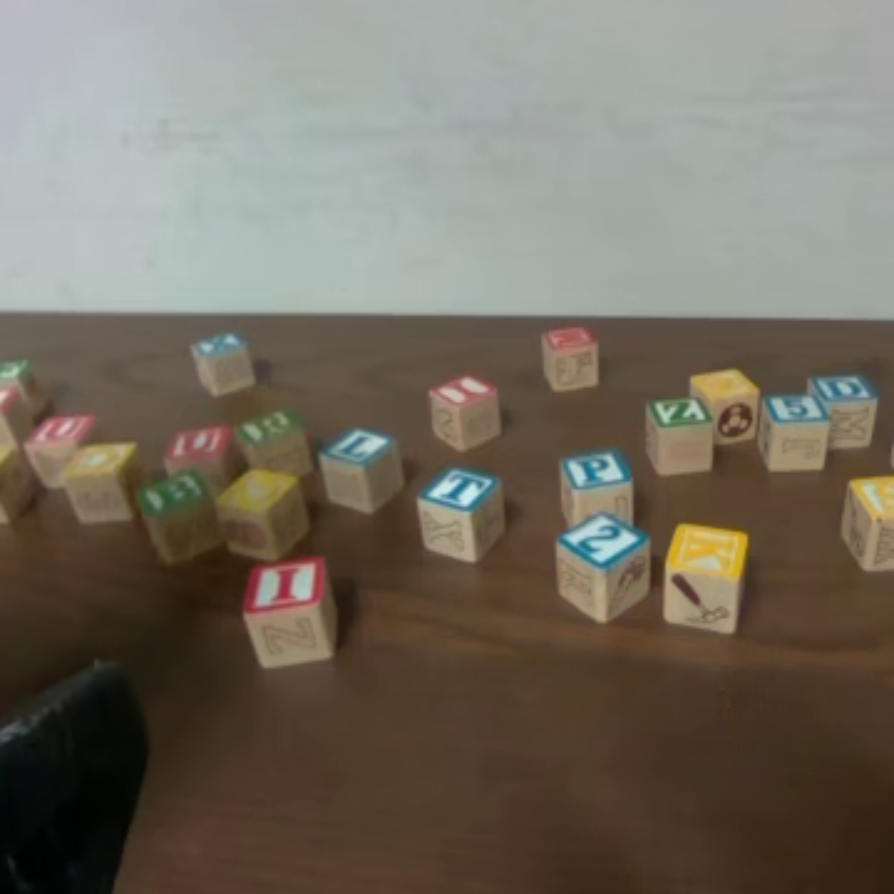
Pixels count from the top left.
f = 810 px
The camera is separated from the cube at x=289, y=607 by 317 millimetres.
Measured sideways from the fingers, the position of the cube at x=289, y=607 is 101 millimetres to the left.
